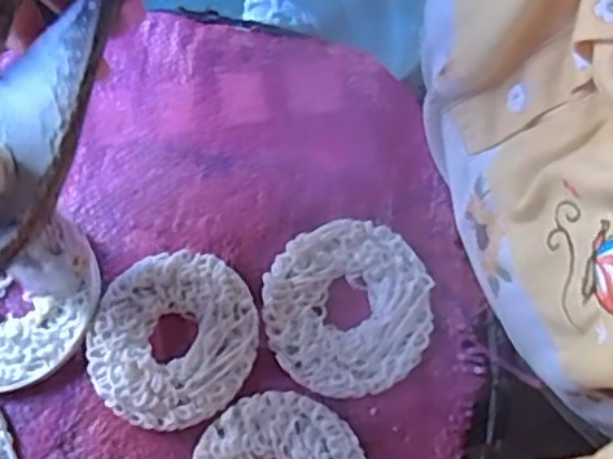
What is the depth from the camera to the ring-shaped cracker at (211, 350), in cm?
35.3
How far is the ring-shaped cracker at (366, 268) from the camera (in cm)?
35.3
